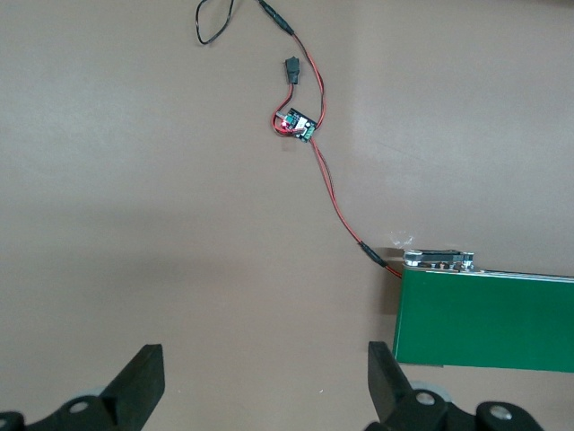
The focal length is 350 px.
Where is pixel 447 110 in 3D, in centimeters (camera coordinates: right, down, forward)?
(25.4, -17.5, 55.9)

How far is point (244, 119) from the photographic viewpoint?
0.552 metres

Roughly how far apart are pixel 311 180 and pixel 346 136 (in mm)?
90

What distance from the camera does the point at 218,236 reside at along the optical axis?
1.890 ft

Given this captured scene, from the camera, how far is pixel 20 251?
568 millimetres

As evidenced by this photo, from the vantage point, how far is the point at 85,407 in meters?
0.103

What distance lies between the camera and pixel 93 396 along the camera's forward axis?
4.27 inches

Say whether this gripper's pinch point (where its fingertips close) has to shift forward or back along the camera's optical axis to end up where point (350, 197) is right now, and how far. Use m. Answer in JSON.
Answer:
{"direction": "forward", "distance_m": 0.410}

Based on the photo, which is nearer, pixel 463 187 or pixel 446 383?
pixel 463 187

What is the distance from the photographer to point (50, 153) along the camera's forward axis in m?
0.549

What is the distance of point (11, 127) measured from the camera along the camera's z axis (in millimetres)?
541

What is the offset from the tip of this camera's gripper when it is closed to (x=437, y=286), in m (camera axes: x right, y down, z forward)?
(0.234, 0.040, 0.362)

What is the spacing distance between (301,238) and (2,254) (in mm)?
495

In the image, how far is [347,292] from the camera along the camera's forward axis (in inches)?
23.45

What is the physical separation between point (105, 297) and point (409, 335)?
1.646 ft

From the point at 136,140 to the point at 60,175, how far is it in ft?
0.448

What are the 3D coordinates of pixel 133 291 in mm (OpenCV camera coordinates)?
(-264, 121, 584)

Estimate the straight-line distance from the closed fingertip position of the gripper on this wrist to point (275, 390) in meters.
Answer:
0.513

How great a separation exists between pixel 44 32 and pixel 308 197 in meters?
0.476

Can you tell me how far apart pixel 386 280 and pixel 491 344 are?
18.5cm

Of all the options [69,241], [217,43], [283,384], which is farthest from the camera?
[283,384]

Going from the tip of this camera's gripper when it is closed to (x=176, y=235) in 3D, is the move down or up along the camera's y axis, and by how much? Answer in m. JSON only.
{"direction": "up", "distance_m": 0.035}

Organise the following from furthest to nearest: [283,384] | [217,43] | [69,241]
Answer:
[283,384], [69,241], [217,43]

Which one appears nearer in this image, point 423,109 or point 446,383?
point 423,109

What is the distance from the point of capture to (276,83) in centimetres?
54.5

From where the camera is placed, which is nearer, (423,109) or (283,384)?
(423,109)

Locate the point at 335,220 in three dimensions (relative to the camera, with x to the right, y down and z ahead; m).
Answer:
(0.076, 0.002, 0.578)
